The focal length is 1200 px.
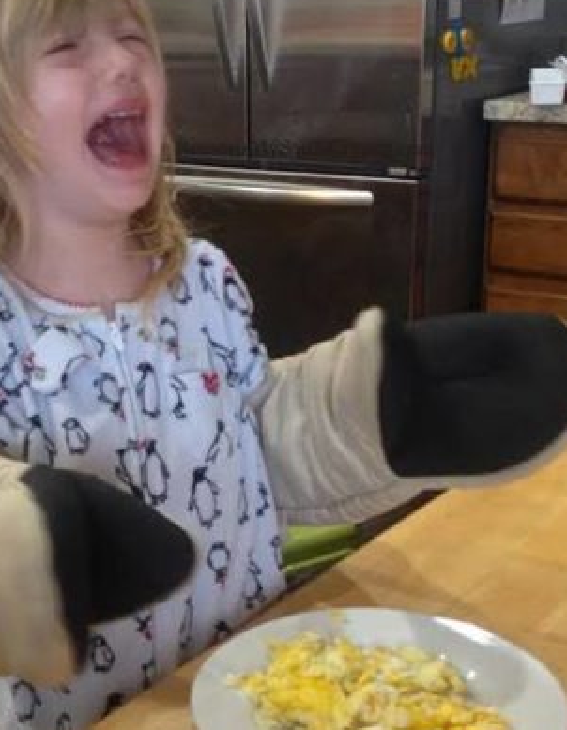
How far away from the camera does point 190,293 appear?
1033mm

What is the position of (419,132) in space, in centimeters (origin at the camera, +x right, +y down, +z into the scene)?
(29, -51, 272)

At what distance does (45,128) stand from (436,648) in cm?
46

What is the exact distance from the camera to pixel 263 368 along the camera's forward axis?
1.03m

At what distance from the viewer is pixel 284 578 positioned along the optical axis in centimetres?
109

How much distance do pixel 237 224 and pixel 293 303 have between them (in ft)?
0.79

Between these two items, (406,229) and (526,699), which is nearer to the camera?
(526,699)

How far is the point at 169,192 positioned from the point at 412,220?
1.76 metres

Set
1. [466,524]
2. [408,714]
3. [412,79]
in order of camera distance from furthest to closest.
1. [412,79]
2. [466,524]
3. [408,714]

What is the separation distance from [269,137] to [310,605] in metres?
2.22

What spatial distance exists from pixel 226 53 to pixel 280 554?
6.86ft

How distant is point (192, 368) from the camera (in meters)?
0.99

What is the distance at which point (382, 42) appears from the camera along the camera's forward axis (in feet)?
8.95

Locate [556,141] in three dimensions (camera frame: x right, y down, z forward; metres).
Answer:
(0.61, -0.50, 2.83)

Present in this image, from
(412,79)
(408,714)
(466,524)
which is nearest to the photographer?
(408,714)

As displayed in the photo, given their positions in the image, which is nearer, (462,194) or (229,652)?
(229,652)

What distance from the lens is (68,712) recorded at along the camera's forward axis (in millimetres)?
932

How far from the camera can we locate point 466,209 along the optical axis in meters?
2.93

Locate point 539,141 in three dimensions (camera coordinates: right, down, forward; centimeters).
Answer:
(58, -50, 285)

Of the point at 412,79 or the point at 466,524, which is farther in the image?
the point at 412,79

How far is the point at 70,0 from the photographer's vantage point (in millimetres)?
887

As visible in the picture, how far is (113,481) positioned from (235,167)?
2157 millimetres

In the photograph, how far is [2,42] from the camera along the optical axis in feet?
2.85
